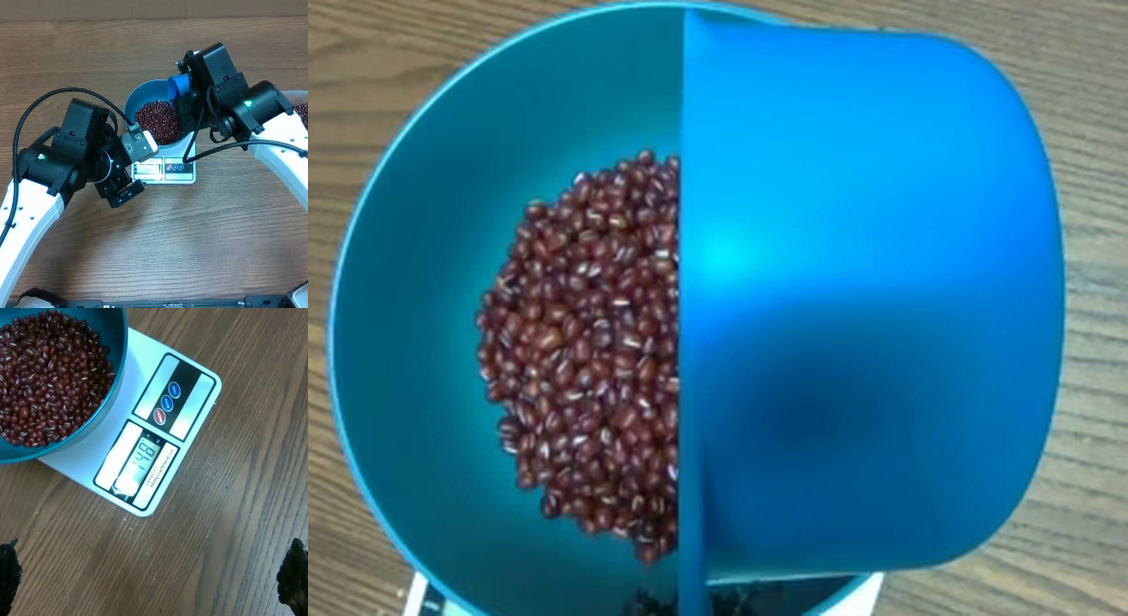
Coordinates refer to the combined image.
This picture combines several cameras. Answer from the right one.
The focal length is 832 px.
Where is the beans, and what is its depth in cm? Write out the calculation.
Pixel: (579, 359)
Edge pixels: (577, 177), (577, 525)
Span in pixels = 525 - 177 = 348 px
Physical span: about 10.9 cm
Distance from the camera = focal length * physical span / span in pixels = 832 * 10.9 / 348 = 26.1 cm
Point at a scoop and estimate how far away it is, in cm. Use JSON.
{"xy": [860, 297], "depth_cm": 9.0}
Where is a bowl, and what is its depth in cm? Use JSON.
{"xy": [417, 371], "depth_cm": 24.6}
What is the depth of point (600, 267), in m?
0.255
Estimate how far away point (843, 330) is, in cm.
9.0
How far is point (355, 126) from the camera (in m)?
0.337
